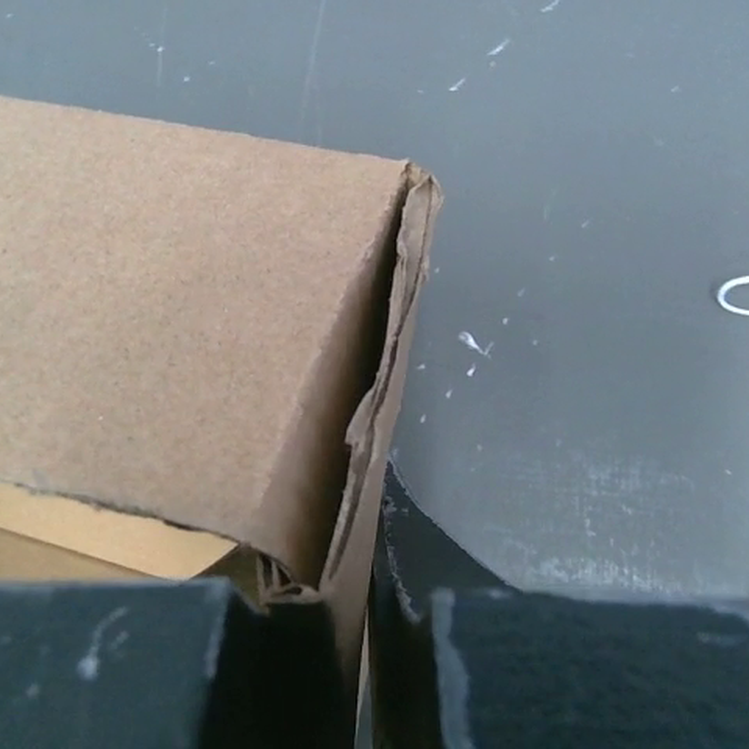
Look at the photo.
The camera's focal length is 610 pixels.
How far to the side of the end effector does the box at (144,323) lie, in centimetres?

3 left

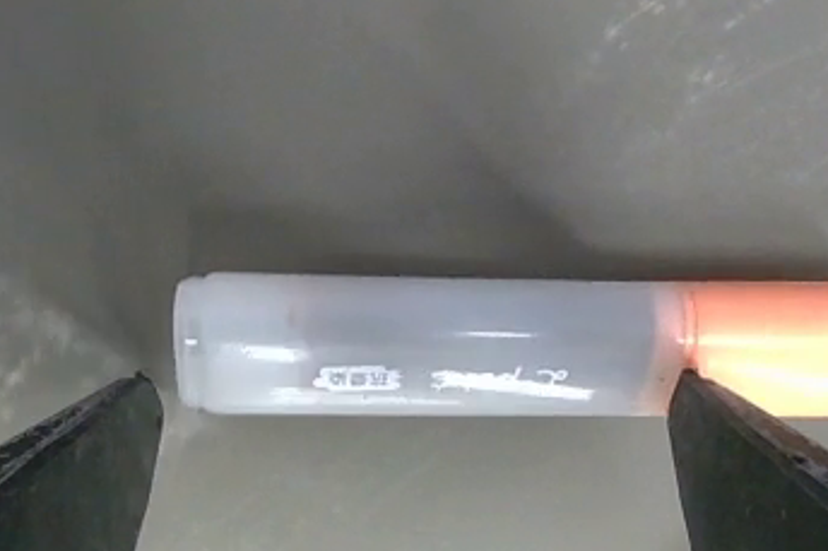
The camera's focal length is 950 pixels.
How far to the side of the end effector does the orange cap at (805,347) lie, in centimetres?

6 right

